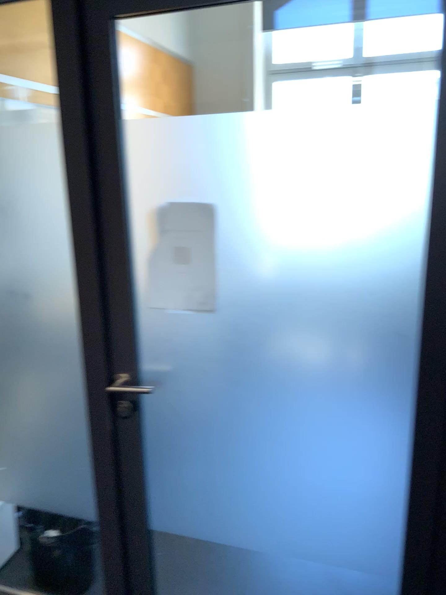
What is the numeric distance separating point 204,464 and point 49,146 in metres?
1.01

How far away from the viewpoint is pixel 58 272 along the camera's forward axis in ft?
4.83

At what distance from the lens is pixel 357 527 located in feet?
4.47

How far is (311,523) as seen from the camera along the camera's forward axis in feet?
4.63

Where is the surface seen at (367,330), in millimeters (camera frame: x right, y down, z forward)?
(358, 97, 1231)

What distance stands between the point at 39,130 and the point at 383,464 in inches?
50.8

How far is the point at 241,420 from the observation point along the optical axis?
4.61ft

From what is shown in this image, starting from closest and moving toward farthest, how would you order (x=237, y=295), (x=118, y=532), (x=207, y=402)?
(x=237, y=295) → (x=207, y=402) → (x=118, y=532)

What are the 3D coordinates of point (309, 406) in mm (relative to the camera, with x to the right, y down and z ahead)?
(232, 308, 1328)

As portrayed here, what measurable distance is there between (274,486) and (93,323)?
696 millimetres

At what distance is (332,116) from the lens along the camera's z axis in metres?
1.14

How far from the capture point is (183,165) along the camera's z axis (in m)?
1.29

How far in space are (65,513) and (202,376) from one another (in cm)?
81

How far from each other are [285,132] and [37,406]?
115 centimetres

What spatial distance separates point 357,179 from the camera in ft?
3.80

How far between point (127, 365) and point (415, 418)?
789mm

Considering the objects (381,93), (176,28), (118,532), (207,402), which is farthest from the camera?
(176,28)

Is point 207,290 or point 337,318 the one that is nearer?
point 337,318

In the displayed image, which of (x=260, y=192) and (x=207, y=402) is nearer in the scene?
(x=260, y=192)

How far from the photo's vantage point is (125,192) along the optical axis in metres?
1.35

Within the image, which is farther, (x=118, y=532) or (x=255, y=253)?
(x=118, y=532)

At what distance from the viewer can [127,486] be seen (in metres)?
1.56

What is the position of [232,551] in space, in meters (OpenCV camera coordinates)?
(0.04, 1.08, 2.08)
